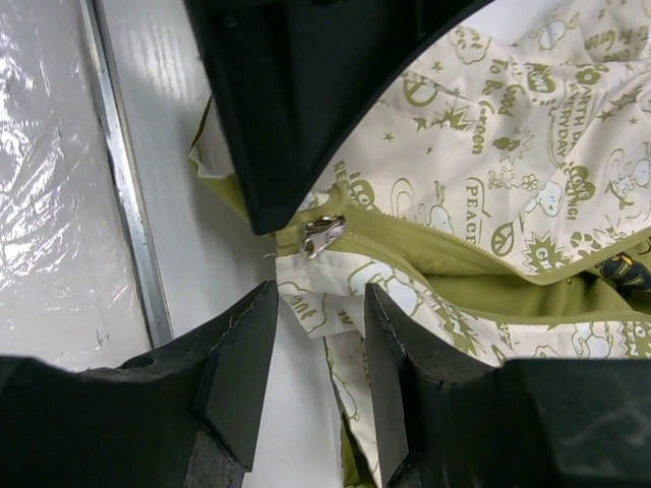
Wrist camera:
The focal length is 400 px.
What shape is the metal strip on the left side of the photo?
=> It is a long, straight, narrow strip.
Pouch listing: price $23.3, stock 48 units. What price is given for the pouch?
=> $23.3
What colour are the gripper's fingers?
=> Black
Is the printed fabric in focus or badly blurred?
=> Mostly in focus
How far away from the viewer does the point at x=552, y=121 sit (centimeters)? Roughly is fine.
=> 31
